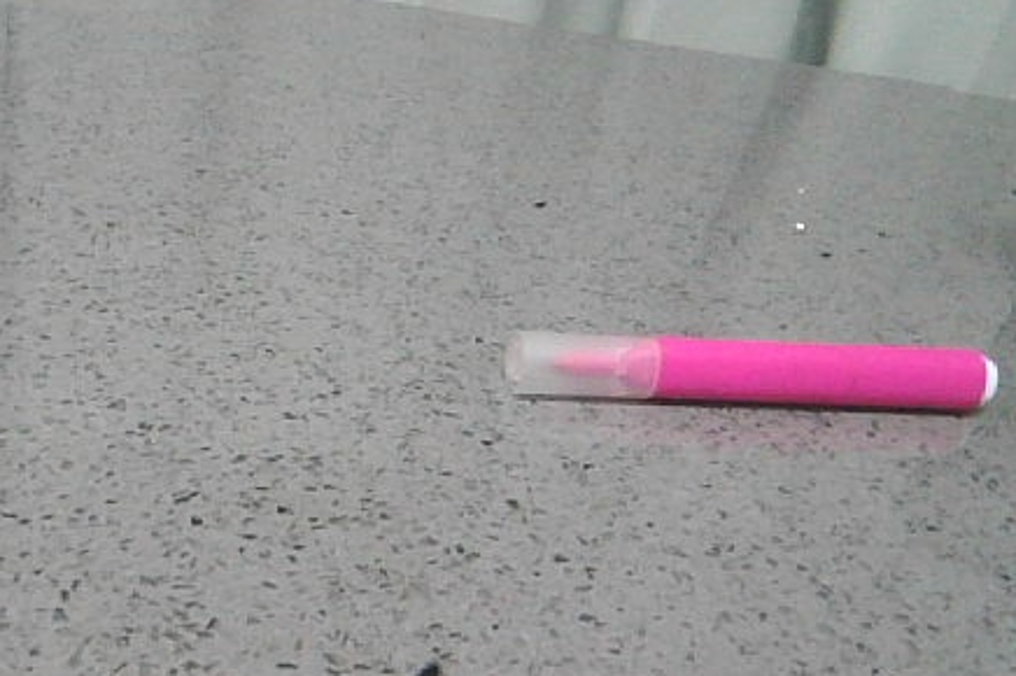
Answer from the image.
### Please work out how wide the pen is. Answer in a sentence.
I'd say 1.7 cm.

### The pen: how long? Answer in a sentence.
That's around 13.3 cm.

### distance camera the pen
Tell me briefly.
About 28.9 cm.

